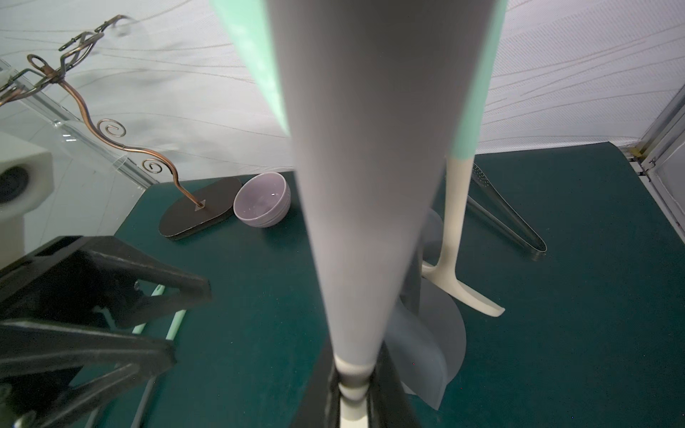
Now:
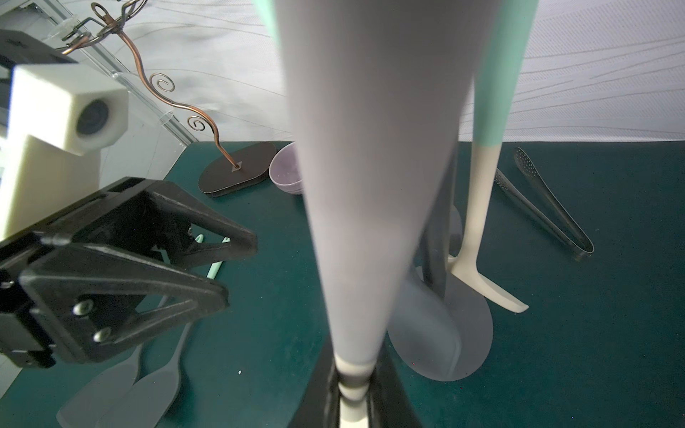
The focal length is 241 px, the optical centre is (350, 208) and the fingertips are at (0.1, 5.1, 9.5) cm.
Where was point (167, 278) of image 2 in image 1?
[101, 344]
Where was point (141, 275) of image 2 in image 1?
[69, 346]
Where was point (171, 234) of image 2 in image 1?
[114, 293]
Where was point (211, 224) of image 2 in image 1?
[157, 276]
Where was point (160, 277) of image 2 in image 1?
[92, 345]
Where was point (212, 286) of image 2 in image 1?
[155, 344]
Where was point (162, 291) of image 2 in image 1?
[96, 360]
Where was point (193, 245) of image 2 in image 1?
[140, 300]
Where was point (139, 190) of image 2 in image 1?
[73, 251]
